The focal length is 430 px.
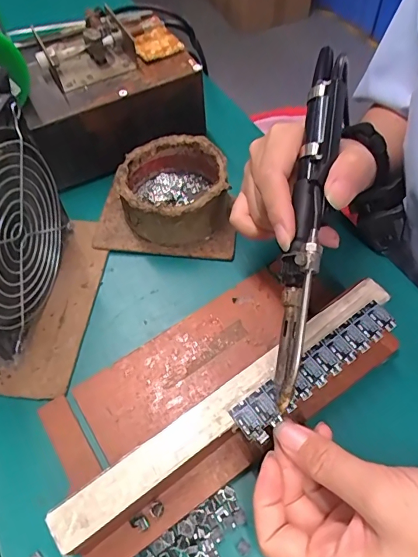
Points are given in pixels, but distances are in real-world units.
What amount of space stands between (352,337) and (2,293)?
20.6 cm

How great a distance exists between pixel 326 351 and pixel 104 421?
5.42 inches

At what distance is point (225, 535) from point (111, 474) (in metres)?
0.071

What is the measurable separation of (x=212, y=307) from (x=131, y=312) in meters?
0.059

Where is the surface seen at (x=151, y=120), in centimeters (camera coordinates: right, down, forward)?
(-4.7, -12.8, 35.3)

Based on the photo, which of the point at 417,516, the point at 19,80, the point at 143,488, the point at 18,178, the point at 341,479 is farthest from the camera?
the point at 19,80

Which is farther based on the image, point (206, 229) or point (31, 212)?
point (206, 229)

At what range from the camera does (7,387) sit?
280 mm

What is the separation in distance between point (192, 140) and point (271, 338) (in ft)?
0.556

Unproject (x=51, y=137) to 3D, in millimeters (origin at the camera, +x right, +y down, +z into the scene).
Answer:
(-119, -107, 328)

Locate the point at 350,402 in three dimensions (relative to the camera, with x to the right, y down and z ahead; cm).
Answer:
(8.6, 7.5, 26.2)

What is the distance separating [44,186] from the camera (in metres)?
0.294

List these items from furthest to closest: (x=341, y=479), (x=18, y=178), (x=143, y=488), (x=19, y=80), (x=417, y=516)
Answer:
(x=19, y=80) → (x=18, y=178) → (x=143, y=488) → (x=341, y=479) → (x=417, y=516)

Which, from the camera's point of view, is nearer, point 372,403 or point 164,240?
point 372,403

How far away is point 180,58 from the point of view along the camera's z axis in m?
0.356

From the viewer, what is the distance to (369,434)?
253 mm

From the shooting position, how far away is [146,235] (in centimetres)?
32.9

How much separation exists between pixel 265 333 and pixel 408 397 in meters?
0.095

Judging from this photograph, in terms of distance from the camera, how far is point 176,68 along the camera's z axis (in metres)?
0.351

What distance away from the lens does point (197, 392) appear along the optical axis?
0.269 meters

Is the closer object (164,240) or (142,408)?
(142,408)

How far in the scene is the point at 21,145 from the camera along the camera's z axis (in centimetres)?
25.9

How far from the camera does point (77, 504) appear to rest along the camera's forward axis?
20.8 cm
